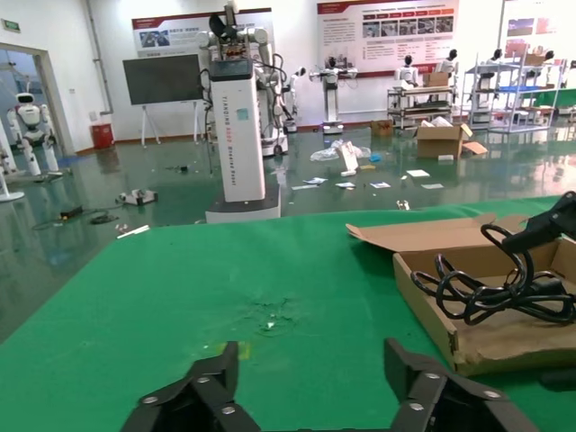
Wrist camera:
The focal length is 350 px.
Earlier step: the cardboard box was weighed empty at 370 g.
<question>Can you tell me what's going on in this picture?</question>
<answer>A black gripper reaches over a green-covered table holding an open cardboard box with a black cable, in a workshop with several robots and scattered items on a shiny green floor.</answer>
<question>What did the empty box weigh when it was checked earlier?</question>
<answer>The empty box weighed 370 g.</answer>
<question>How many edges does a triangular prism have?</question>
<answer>Nine edges</answer>
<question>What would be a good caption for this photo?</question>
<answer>A robot gripper's view across a green table in a robotics workshop.</answer>
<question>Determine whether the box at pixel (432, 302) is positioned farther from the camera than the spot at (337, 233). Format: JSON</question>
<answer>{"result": false}</answer>
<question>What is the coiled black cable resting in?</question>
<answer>The coiled black cable is in the open cardboard box on the green table.</answer>
